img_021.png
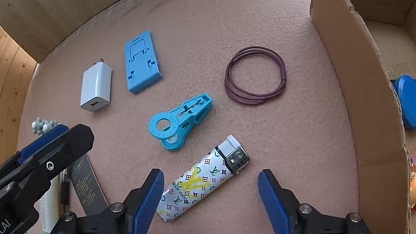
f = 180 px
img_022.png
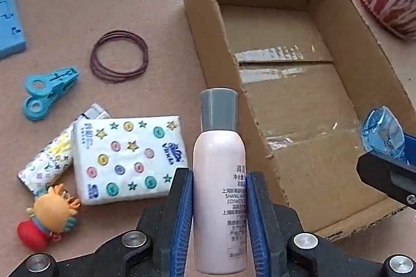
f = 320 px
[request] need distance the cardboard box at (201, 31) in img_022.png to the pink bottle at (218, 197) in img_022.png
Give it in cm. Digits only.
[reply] 18.8
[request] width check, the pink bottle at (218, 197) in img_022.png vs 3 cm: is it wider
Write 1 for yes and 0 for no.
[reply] 0
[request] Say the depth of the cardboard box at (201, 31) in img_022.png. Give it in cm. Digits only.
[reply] 27.3
